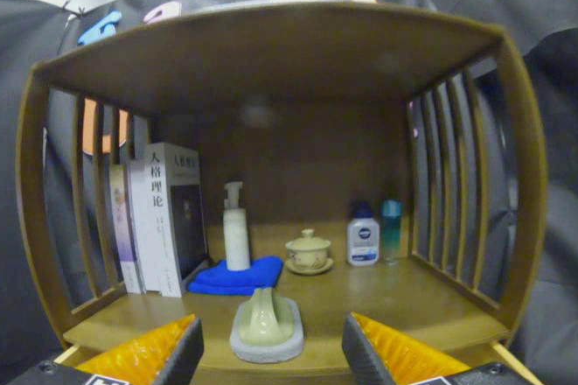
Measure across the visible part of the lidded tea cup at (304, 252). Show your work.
Actual size: about 7.5 cm
Edge pixels: (287, 253), (330, 251)
Size in the image = sqrt((330 - 287)^2 + (253 - 251)^2) = 43 px
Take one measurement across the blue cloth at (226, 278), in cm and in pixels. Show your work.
Actual size: about 14.8 cm
Edge pixels: (191, 282), (280, 274)
Size in the image = sqrt((280 - 191)^2 + (282 - 274)^2) = 89 px
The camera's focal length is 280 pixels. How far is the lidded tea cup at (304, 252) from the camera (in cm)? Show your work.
Distance = focal length * actual size / size in the image = 280 * 7.5 / 43 = 48.8 cm
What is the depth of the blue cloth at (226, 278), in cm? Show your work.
Distance = focal length * actual size / size in the image = 280 * 14.8 / 89 = 46.6 cm
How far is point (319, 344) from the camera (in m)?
0.260
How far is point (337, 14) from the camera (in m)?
0.204
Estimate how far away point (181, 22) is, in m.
0.201
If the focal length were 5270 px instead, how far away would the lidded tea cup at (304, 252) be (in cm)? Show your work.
Distance = focal length * actual size / size in the image = 5270 * 7.5 / 43 = 919.2 cm
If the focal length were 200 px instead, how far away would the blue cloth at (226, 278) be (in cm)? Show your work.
Distance = focal length * actual size / size in the image = 200 * 14.8 / 89 = 33.3 cm
